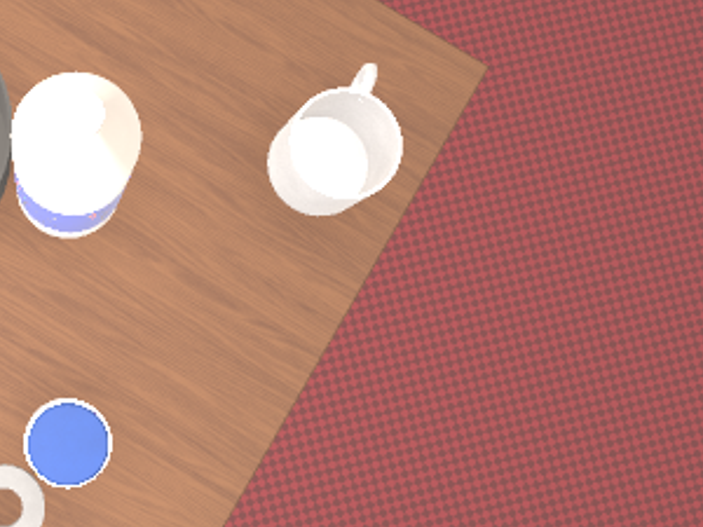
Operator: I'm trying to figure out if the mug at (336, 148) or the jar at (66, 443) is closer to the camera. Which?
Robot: the jar
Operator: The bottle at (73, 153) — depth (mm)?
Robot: 849 mm
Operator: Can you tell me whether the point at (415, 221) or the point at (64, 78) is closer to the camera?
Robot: the point at (64, 78)
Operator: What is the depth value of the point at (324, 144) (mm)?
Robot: 1169 mm
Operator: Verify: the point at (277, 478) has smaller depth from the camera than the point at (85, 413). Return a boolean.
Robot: false
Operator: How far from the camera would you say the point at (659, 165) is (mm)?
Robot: 2168 mm
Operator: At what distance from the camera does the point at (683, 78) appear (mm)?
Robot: 2189 mm
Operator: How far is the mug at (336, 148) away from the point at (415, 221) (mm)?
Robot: 911 mm
